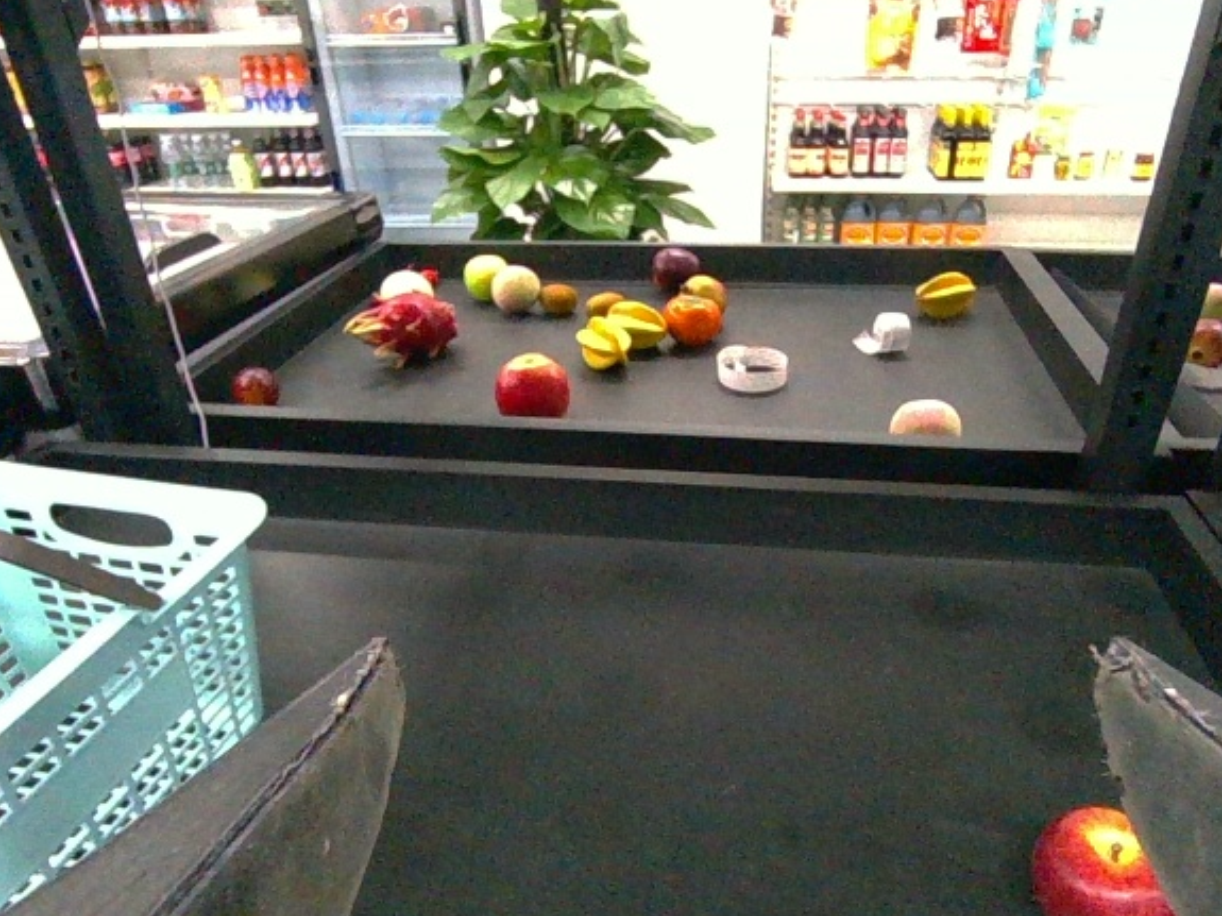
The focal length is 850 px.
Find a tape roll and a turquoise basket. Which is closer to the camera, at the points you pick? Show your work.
Tape roll: at (751, 366), depth ≈ 116.6 cm
Turquoise basket: at (115, 653), depth ≈ 44.8 cm
Comparison: 44.8 < 116.6
Closer to the camera: turquoise basket
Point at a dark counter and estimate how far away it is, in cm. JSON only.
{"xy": [704, 693], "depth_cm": 67.1}
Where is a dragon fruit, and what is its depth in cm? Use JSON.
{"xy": [409, 330], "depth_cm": 119.7}
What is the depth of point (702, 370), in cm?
119.7
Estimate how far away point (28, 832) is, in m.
0.42
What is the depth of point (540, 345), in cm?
128.4
